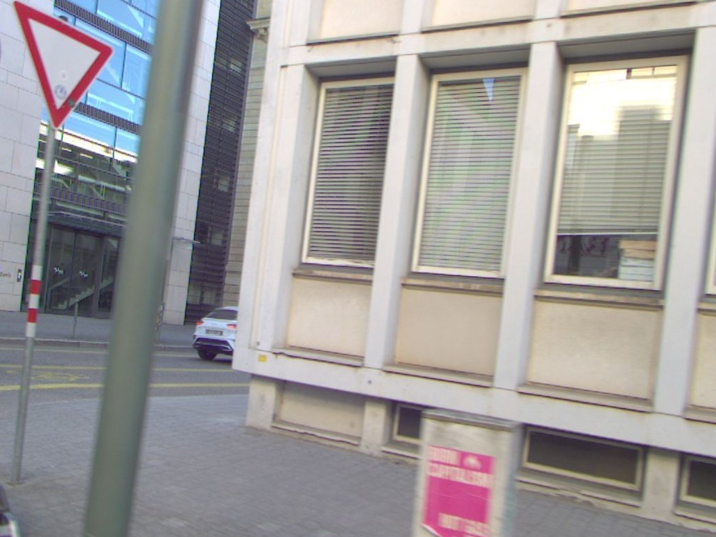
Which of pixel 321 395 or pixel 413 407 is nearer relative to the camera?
pixel 413 407

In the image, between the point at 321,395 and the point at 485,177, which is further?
the point at 321,395

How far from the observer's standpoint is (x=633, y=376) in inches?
235

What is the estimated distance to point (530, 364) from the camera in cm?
634

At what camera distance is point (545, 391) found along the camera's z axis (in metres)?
6.09

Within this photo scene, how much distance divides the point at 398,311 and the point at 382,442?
127cm

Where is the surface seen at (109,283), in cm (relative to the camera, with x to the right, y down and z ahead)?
(-1955, 114, 5264)

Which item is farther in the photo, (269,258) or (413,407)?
(269,258)

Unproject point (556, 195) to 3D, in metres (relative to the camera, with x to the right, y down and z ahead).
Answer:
(1.79, -0.63, 6.42)

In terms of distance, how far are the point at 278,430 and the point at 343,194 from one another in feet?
8.64

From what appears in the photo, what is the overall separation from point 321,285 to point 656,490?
364cm

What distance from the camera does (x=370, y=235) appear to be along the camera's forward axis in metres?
7.26

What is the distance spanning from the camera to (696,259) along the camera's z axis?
18.5 ft

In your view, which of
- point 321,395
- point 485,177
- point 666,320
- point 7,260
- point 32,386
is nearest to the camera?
point 666,320

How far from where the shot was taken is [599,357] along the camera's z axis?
240 inches

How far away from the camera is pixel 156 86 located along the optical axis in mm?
2550

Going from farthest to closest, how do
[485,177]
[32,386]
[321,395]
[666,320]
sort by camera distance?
[32,386], [321,395], [485,177], [666,320]

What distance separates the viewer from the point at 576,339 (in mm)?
6193

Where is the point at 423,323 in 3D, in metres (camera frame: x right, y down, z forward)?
(0.64, 0.53, 6.81)

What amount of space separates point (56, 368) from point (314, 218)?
6591mm

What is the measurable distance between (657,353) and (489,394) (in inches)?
56.1

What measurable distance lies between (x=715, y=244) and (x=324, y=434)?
394 centimetres

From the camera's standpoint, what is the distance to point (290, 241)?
292 inches
